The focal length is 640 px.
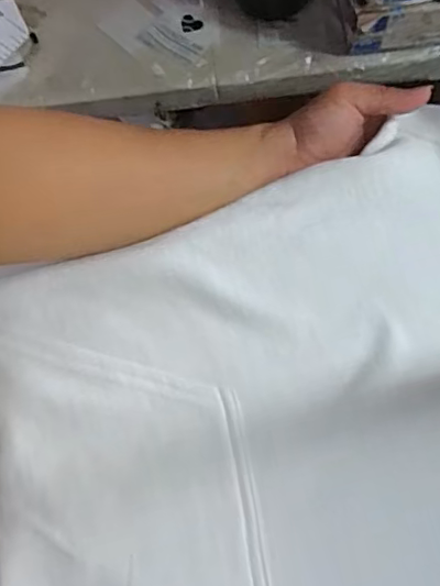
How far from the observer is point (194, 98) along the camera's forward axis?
611 millimetres

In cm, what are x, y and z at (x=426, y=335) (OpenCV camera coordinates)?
(12.8, 2.6, 38.8)

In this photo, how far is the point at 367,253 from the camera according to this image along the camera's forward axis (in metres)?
0.403

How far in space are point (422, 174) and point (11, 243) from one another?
0.261 metres

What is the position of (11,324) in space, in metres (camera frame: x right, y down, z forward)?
(-0.125, 0.016, 0.417)

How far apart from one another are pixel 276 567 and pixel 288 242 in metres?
0.185

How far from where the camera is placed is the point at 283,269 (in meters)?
0.404

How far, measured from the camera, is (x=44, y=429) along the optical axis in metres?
0.404

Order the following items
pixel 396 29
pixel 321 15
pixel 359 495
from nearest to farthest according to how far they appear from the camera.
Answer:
pixel 359 495
pixel 396 29
pixel 321 15

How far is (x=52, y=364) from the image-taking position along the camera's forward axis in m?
0.410

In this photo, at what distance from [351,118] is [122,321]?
0.654ft

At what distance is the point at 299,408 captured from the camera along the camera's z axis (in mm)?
391

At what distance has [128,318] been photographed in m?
0.408

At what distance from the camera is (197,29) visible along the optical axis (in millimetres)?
615

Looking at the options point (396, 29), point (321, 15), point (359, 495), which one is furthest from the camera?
point (321, 15)

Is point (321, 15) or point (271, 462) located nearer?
point (271, 462)

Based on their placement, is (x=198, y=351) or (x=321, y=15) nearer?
(x=198, y=351)

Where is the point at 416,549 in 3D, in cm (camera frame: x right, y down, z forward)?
(11.1, 14.0, 36.6)

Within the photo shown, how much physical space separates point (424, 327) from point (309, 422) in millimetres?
91

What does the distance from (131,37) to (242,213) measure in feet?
1.009

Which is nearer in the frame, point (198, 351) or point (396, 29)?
point (198, 351)

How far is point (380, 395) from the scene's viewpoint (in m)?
0.384

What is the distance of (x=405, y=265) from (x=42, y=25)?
45.2cm
